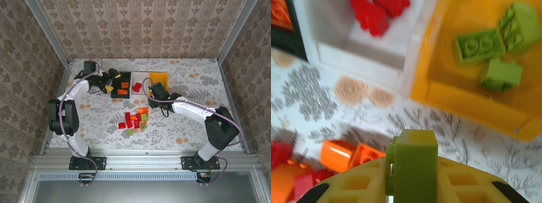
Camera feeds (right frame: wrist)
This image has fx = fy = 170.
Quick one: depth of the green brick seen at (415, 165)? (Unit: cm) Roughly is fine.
Approx. 7 cm.
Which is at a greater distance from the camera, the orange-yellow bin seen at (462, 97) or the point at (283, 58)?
The point at (283, 58).
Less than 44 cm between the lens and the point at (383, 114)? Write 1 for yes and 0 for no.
1
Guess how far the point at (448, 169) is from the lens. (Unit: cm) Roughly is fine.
Approx. 7 cm.
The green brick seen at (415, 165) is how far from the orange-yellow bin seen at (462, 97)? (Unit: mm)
Approx. 97 mm.
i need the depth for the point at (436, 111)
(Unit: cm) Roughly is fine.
Approx. 19 cm.
